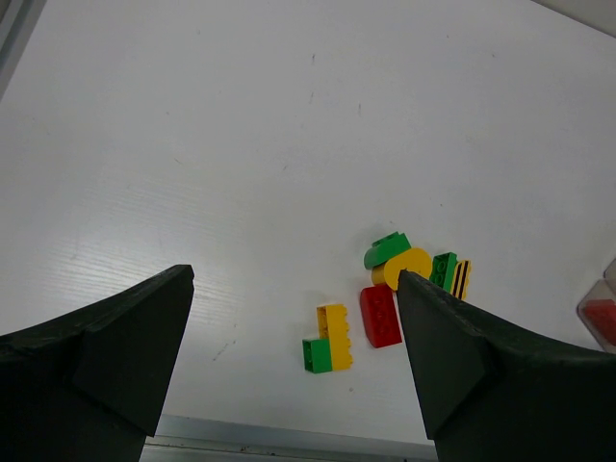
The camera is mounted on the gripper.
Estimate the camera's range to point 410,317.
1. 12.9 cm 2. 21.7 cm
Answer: 1.
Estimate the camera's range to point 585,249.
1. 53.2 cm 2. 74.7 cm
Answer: 1.
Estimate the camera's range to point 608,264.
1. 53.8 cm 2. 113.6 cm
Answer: 1.
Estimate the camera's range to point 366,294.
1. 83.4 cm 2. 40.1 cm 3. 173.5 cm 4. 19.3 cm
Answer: 2.
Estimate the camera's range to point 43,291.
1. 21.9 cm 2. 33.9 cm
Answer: 2.
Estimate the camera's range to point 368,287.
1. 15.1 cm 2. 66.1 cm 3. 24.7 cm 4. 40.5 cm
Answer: 4.
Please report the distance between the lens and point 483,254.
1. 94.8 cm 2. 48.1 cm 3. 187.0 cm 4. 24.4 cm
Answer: 2.
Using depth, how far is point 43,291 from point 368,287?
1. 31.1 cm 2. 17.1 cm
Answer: 1.
